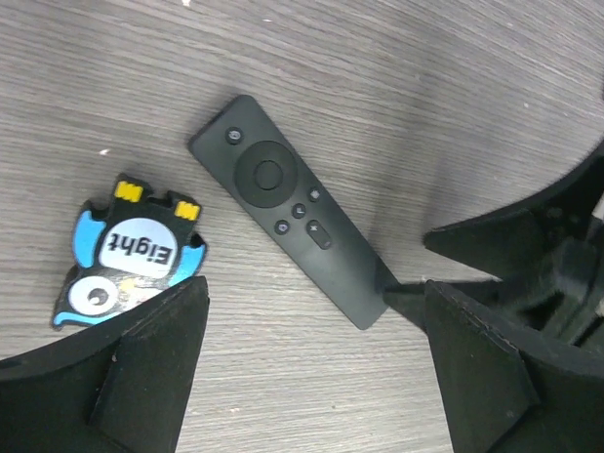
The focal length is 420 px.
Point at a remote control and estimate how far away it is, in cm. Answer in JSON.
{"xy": [289, 210], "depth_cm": 20.4}
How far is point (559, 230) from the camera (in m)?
0.213
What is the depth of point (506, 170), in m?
0.295
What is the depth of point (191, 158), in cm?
19.7
